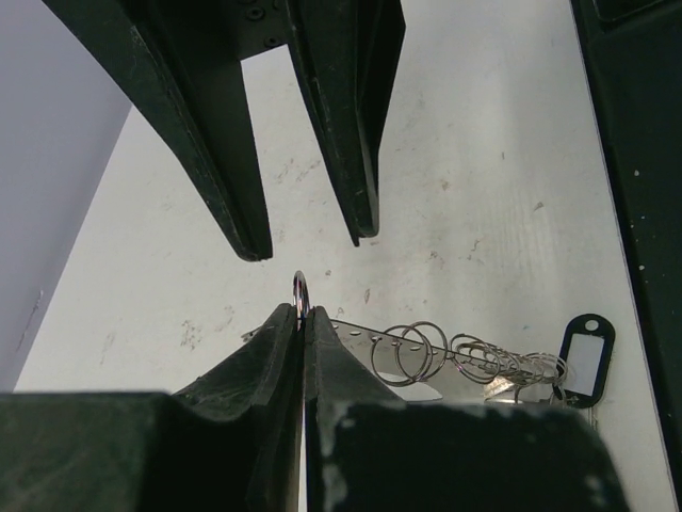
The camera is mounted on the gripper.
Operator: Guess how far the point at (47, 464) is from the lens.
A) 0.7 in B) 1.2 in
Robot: B
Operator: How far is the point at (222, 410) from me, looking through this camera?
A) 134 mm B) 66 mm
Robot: B
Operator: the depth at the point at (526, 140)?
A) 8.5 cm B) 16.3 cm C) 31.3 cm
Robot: C
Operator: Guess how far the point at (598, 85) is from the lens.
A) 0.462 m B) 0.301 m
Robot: B
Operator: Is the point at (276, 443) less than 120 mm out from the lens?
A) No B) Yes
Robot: B
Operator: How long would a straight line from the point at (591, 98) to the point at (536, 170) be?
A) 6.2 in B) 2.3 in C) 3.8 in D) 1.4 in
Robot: B
